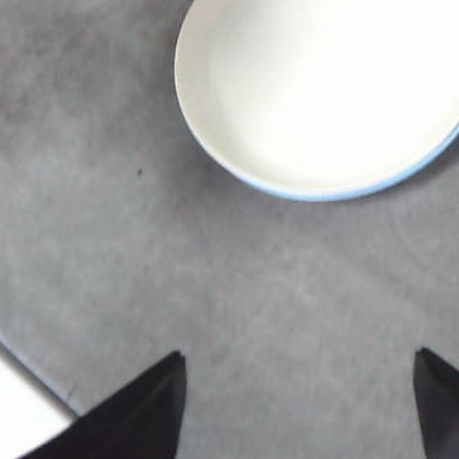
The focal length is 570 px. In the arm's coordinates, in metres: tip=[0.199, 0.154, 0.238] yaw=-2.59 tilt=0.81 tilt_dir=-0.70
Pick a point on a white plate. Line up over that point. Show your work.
White plate: pixel (331, 57)
Where the gripper would land: (416, 431)
Error right in the picture ~ -0.040 m
Error up in the picture ~ 0.246 m
Picture right, in the arm's axes = (cos(yaw), sin(yaw)) = (cos(-2.59), sin(-2.59)) = (-0.852, -0.524)
Picture up, in the arm's axes = (-sin(yaw), cos(yaw)) = (0.524, -0.852)
Move = error right * picture right + error up * picture up = -0.040 * (-0.852, -0.524) + 0.246 * (0.524, -0.852) = (0.163, -0.189) m
New position = tip + move = (0.199, 0.154) + (0.163, -0.189) = (0.362, -0.035) m
Distance to move = sqrt(0.163**2 + (-0.189)**2) = 0.250 m
Already lined up (within 0.02 m)? 0.250 >= 0.02, so no
